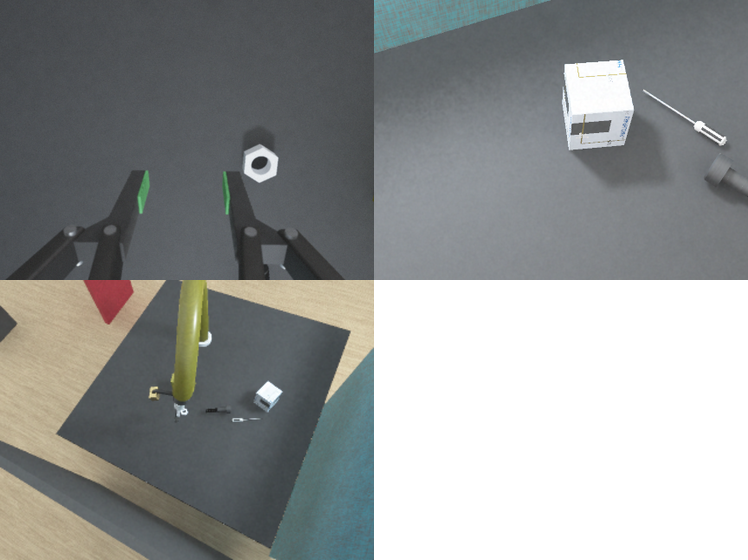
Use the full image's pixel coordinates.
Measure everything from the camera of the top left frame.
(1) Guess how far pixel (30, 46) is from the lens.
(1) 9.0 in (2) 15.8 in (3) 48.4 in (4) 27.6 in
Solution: 1
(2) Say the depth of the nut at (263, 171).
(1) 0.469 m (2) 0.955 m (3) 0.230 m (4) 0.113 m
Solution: 3
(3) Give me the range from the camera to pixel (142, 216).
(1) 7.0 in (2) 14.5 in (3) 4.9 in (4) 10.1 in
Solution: 4
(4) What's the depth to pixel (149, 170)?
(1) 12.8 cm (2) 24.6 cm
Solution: 2
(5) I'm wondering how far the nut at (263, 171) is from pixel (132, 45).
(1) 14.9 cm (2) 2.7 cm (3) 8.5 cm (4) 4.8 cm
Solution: 1
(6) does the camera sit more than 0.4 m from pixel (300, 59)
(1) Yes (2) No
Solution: 2
